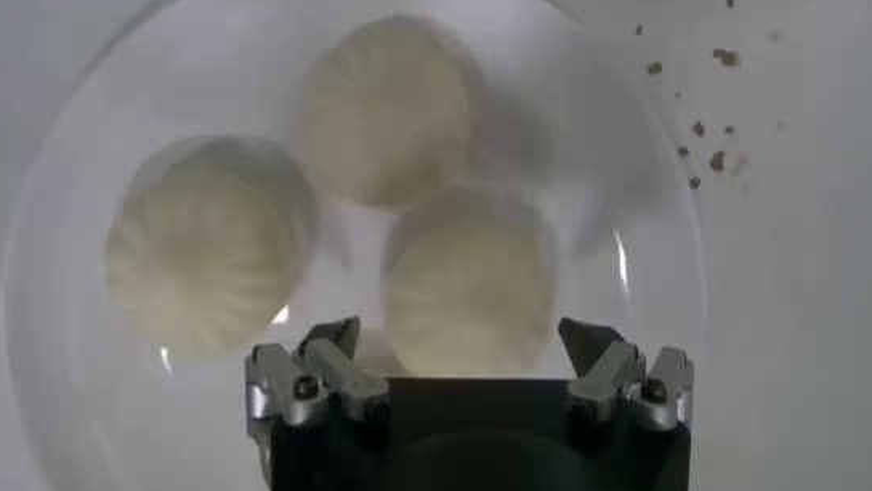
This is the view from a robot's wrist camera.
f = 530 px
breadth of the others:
0.078 metres
